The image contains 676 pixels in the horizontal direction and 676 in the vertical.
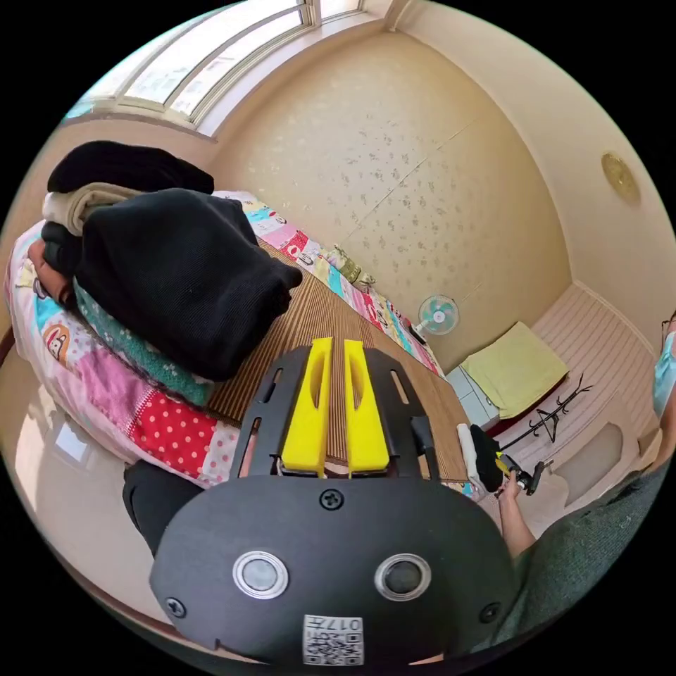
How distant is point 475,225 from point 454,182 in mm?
549

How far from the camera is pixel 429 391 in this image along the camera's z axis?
124.2cm

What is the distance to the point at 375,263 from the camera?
6.648 ft

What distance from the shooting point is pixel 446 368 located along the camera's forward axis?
2.87 m

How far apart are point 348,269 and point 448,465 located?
1.67m

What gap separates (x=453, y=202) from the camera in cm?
158.0

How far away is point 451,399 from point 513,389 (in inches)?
59.94

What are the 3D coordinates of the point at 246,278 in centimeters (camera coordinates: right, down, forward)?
(-12.1, -8.7, 23.0)

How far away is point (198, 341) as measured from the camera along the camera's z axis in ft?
0.63

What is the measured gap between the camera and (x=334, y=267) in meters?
1.72

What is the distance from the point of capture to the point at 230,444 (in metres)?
0.29

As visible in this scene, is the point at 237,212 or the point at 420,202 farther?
the point at 420,202

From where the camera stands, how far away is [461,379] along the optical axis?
2.65m

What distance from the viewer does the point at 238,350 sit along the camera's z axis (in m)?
0.23

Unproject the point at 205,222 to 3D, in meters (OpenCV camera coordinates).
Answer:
(-0.181, -0.165, 0.199)

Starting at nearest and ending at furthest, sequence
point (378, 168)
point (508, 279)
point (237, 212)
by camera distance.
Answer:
1. point (237, 212)
2. point (378, 168)
3. point (508, 279)

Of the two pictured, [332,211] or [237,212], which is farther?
[332,211]

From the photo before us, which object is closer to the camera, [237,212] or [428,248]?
[237,212]

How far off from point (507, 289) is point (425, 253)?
140.9 cm

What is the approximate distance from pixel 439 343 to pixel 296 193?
258.1 centimetres

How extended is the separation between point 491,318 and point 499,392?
3.467 feet

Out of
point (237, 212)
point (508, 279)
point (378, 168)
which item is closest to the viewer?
point (237, 212)

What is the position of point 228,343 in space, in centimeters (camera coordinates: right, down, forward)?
(-13.2, -0.3, 21.3)
